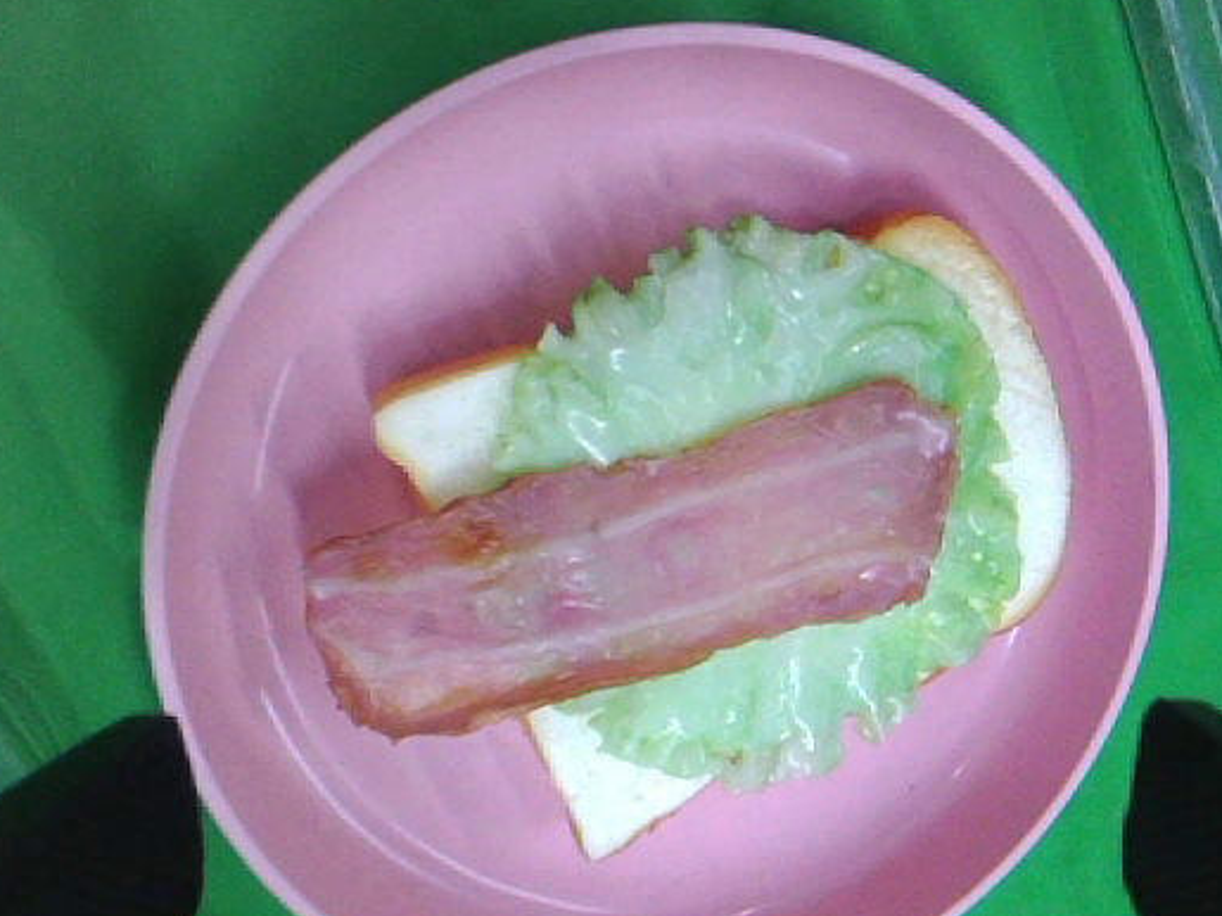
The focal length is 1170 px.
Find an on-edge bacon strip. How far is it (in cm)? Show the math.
Pixel: (554, 587)
Opposite edges: (324, 652), (956, 472)
Apparent span = √((956 - 324)² + (652 - 472)²) = 657 px
Real span ≈ 13.2 cm
Depth = focal length × real span / apparent span = 1170 × 13.2 / 657 = 23.5 cm
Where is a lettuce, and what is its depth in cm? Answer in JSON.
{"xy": [753, 319], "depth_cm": 22.6}
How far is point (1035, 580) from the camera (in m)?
0.26
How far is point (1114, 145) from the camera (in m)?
0.27
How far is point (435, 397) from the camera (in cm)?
21.8
